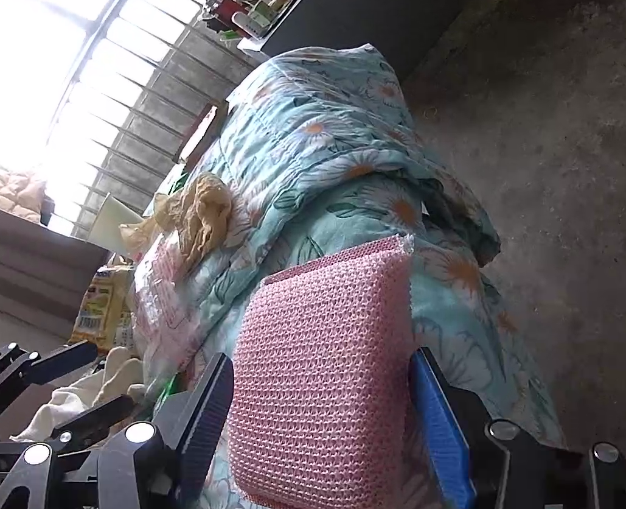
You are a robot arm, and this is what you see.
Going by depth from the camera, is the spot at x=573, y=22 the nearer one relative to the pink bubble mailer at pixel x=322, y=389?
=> nope
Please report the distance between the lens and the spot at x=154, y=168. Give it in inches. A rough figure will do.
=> approx. 90 in
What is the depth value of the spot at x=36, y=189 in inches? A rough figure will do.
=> approx. 66 in
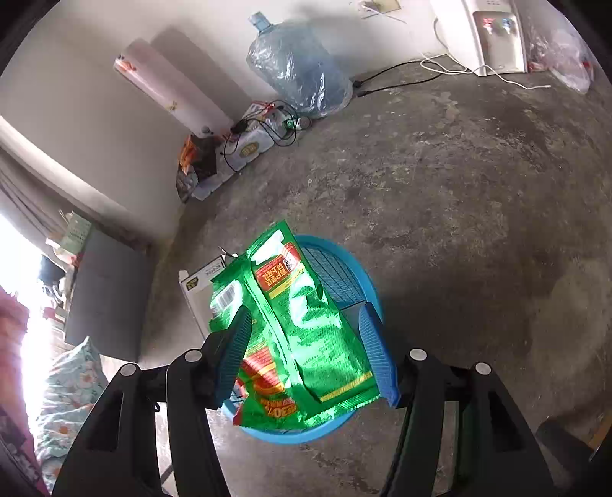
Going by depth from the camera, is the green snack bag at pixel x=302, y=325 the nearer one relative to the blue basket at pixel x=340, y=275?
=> yep
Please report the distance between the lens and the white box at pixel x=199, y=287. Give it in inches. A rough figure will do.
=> approx. 11 in
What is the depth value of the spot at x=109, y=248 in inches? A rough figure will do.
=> approx. 34 in
